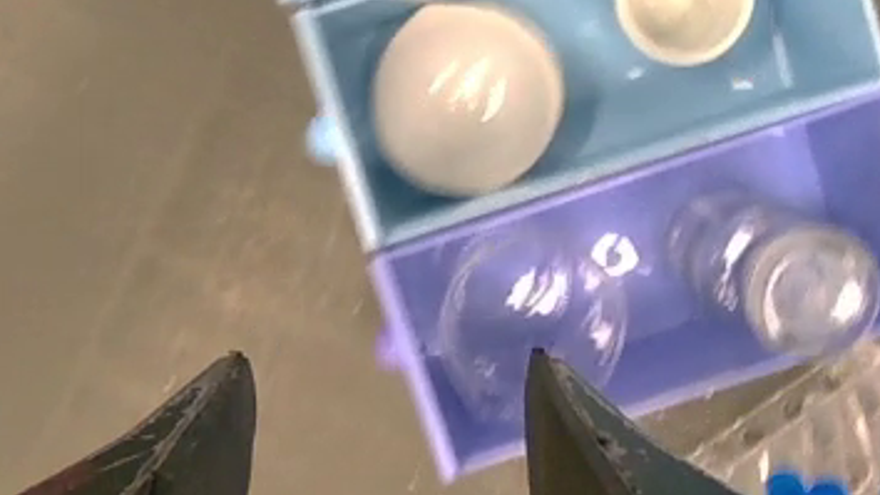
[request] Please say which way the purple drawer at (x=838, y=162) must be moved horizontally for it to be centred in this photo.
[reply] left
[request] Would the gripper fingertips undershoot the purple drawer at (x=838, y=162) given a forward move of 80 mm? Reply YES or NO.
[reply] YES
